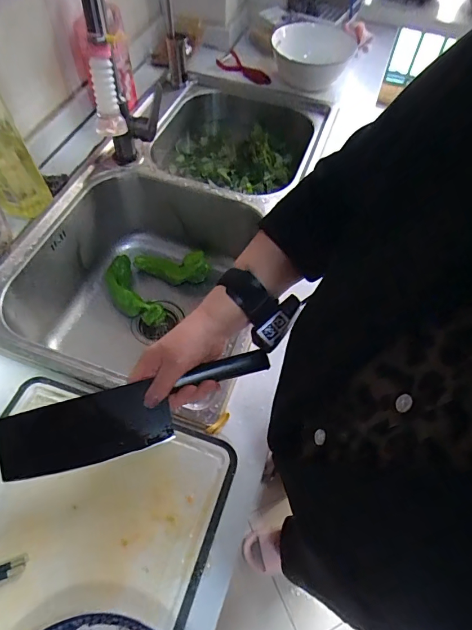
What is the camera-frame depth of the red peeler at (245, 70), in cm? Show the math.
Opposite edges: (229, 53), (270, 83)
Physical size across the line of sight ≈ 12.8 cm
Size in the image = sqrt((270 - 229)^2 + (83 - 53)^2) = 51 px
Focal length ≈ 410 px
Distance = focal length * physical size / size in the image = 410 * 12.8 / 51 = 102.9 cm
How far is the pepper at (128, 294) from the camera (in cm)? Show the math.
Opposite edges: (113, 260), (158, 325)
Physical size across the line of sight ≈ 16.8 cm
Size in the image = sqrt((158 - 113)^2 + (325 - 260)^2) = 79 px
Distance = focal length * physical size / size in the image = 410 * 16.8 / 79 = 87.2 cm
